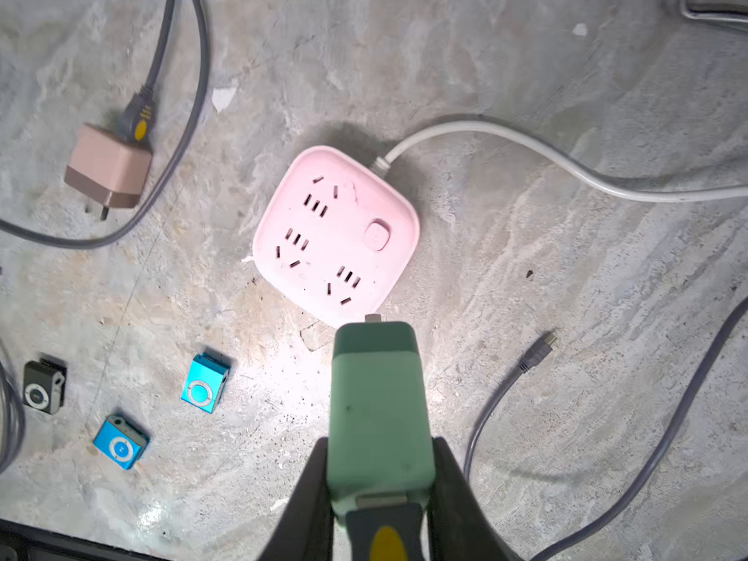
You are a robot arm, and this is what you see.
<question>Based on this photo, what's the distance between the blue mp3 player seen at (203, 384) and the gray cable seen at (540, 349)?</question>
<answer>Close to 10.5 inches.</answer>
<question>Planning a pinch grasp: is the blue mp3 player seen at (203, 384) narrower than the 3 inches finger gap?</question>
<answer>Yep.</answer>
